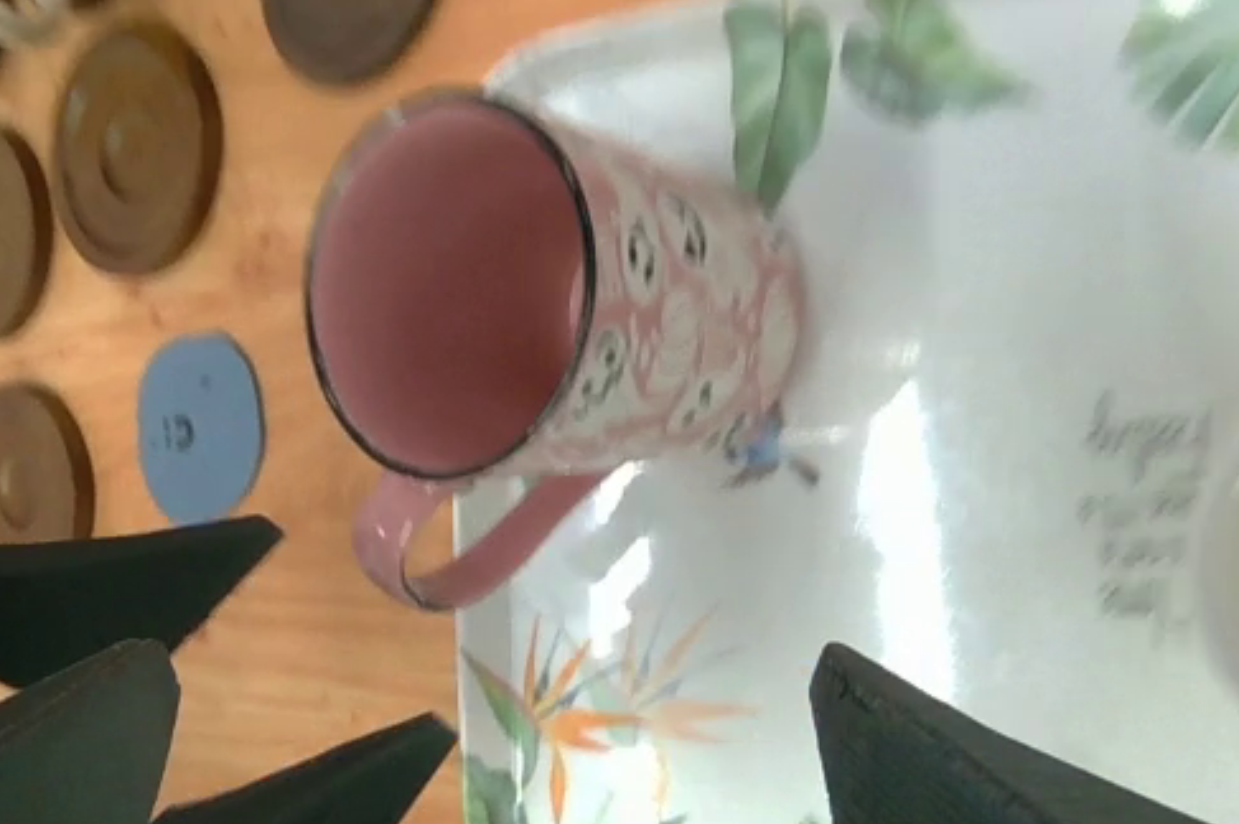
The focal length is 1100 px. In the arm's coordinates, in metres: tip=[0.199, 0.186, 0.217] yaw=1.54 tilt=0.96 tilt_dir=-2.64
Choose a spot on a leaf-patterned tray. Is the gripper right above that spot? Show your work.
Leaf-patterned tray: pixel (1143, 156)
Going straight down, the gripper lands at: (915, 555)
Gap right in the image ≈ 0.053 m
Gap up in the image ≈ 0.102 m
Image right, in the arm's axes = (cos(yaw), sin(yaw)) = (cos(1.54), sin(1.54)) = (0.031, 1.000)
Image up, in the arm's axes = (-sin(yaw), cos(yaw)) = (-1.000, 0.031)
Move = gap right · image right + gap up · image up = 0.053 · (0.031, 1.000) + 0.102 · (-1.000, 0.031) = (-0.100, 0.056) m
Target = tip + move = (0.199, 0.186) + (-0.100, 0.056) = (0.099, 0.242) m
Distance to move = √((-0.100)² + 0.056²) = 0.115 m
Lined up (within 0.02 m)? 0.115 ≥ 0.02, so no
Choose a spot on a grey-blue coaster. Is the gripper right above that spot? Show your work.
Grey-blue coaster: pixel (199, 410)
Going straight down, the gripper lands at: (915, 555)
Gap right in the image ≈ -0.310 m
Gap up in the image ≈ 0.044 m
Image right, in the arm's axes = (cos(yaw), sin(yaw)) = (cos(1.54), sin(1.54)) = (0.031, 1.000)
Image up, in the arm's axes = (-sin(yaw), cos(yaw)) = (-1.000, 0.031)
Move = gap right · image right + gap up · image up = -0.310 · (0.031, 1.000) + 0.044 · (-1.000, 0.031) = (-0.054, -0.309) m
Target = tip + move = (0.199, 0.186) + (-0.054, -0.309) = (0.145, -0.123) m
Distance to move = √((-0.054)² + (-0.309)²) = 0.314 m
Lined up (within 0.02 m)? 0.314 ≥ 0.02, so no
